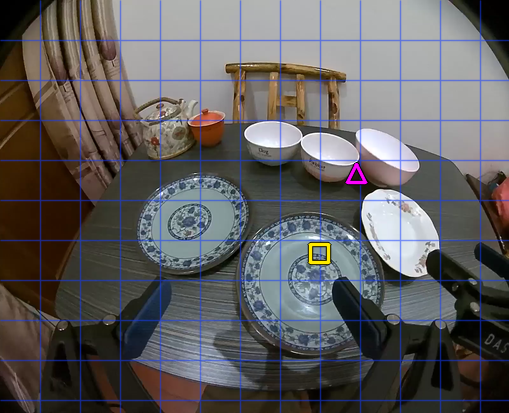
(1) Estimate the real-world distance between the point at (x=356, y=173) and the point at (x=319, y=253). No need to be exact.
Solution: 23 centimetres
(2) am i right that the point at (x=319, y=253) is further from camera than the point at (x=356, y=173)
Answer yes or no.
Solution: No
